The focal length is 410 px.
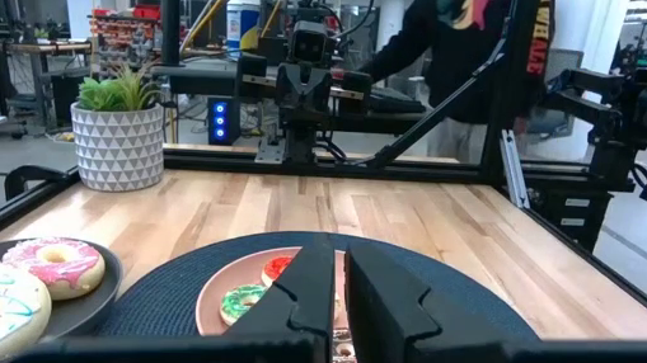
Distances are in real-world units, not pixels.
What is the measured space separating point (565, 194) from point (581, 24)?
377.0cm

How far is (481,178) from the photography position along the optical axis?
2.751 ft

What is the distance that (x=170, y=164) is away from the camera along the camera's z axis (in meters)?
0.76

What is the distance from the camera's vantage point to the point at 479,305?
1.385 feet

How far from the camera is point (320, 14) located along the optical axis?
22.42 inches

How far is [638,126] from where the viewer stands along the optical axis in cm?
81.5

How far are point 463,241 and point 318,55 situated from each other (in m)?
0.32

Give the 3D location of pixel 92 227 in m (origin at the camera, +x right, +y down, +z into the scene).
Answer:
(-0.299, 0.060, 0.516)

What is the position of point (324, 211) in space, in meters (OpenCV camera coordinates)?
(0.001, 0.046, 0.637)

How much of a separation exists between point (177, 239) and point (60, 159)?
10.998ft

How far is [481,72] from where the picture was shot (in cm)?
80.8

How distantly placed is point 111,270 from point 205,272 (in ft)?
0.30

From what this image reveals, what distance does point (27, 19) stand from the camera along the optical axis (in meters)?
4.17

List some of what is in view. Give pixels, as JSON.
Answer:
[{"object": "dark hoodie", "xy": [474, 26]}]

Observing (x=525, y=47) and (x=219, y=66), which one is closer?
(x=525, y=47)

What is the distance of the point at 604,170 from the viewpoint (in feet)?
2.86

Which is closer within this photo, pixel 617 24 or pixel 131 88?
pixel 131 88

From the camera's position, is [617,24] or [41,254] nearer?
[41,254]
